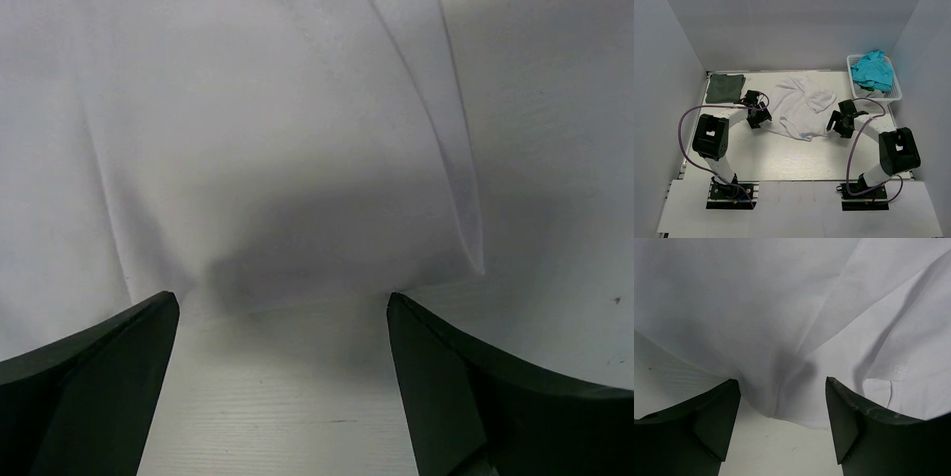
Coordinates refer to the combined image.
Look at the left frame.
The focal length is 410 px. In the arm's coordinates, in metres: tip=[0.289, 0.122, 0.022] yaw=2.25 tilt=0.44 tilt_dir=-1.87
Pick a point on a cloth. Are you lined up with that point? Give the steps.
Cloth: at (278, 157)
Going straight down, the gripper lands at: (289, 287)
Offset right in the picture ≈ -0.004 m
Offset up in the picture ≈ 0.051 m
Picture right, in the arm's axes = (cos(yaw), sin(yaw)) = (cos(2.25), sin(2.25)) = (-0.628, 0.778)
Picture up, in the arm's axes = (-sin(yaw), cos(yaw)) = (-0.778, -0.628)
Move = offset right × picture right + offset up × picture up = -0.004 × (-0.628, 0.778) + 0.051 × (-0.778, -0.628) = (-0.037, -0.035) m
New position = tip + move = (0.289, 0.122) + (-0.037, -0.035) = (0.252, 0.087) m
Distance to move = √((-0.037)² + (-0.035)²) = 0.051 m
Lined up (within 0.02 m)? 0.051 ≥ 0.02, so no
